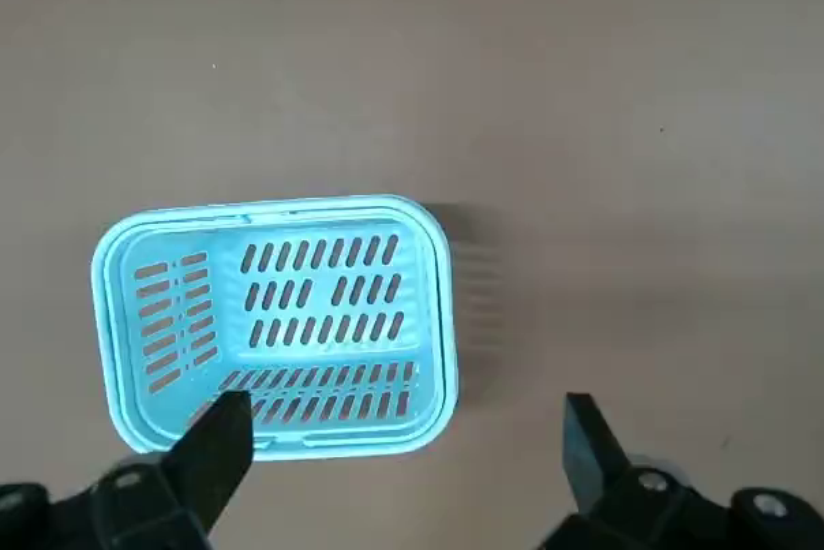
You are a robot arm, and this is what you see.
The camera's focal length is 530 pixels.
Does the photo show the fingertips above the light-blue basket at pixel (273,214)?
no
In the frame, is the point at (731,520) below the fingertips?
yes
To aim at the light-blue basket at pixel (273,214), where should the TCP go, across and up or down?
left by 0.144m / up by 0.024m
